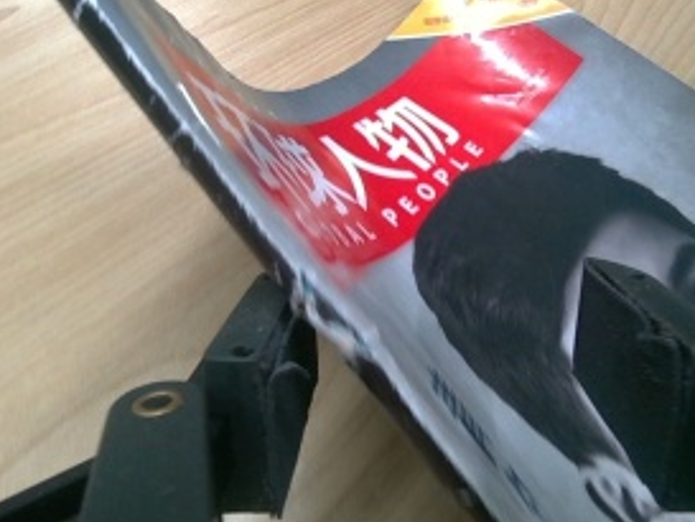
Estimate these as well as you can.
Query: How far is the spot at (477,70) to the spot at (169,342) in cm? Use a full sentence.
Result: distance from the spot at (477,70) to the spot at (169,342) is roughly 14.5 cm
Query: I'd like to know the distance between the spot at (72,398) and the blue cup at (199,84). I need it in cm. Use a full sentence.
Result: I can't tell, because I don't see any blue cup.
